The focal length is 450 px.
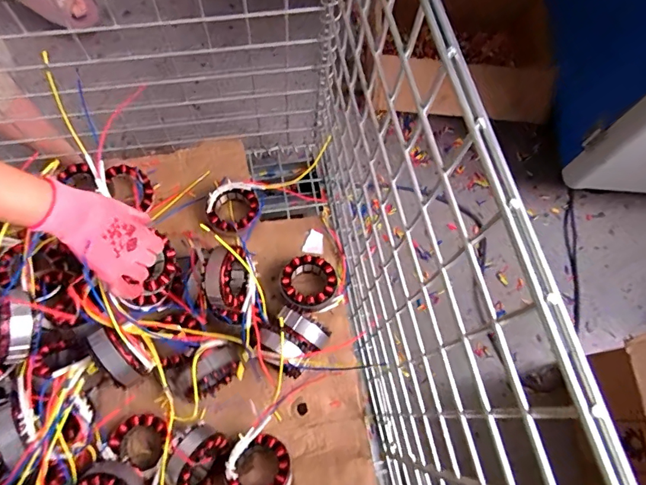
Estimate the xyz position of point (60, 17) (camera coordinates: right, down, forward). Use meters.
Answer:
(-0.549, -0.471, 0.947)

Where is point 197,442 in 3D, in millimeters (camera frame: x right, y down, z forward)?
(-160, 255, 577)

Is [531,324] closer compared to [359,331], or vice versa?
[359,331]

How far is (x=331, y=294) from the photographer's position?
0.679 m

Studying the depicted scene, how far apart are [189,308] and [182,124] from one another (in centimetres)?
29.9

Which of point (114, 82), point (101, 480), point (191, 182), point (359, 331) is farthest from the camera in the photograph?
point (191, 182)

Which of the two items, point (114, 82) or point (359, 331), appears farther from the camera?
point (359, 331)

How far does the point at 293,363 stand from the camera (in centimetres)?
60.3

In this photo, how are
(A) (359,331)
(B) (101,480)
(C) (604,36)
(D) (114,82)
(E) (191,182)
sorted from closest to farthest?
1. (B) (101,480)
2. (D) (114,82)
3. (A) (359,331)
4. (E) (191,182)
5. (C) (604,36)

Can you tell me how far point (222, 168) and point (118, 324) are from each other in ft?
1.102

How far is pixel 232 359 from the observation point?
614 millimetres

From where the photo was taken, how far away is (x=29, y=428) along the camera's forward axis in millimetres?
513

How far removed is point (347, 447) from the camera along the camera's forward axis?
0.638m

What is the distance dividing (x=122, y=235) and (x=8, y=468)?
283 mm

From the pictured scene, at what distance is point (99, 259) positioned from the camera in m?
0.499

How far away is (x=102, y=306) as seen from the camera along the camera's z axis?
55.8 centimetres

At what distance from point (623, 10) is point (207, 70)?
0.768m

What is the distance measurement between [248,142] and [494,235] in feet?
1.707

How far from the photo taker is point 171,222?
739 millimetres

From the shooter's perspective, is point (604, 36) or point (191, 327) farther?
point (604, 36)

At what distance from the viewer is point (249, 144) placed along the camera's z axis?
31.45 inches

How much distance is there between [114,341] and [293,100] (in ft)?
1.407

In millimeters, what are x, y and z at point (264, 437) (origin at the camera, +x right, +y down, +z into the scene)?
(-80, 266, 616)
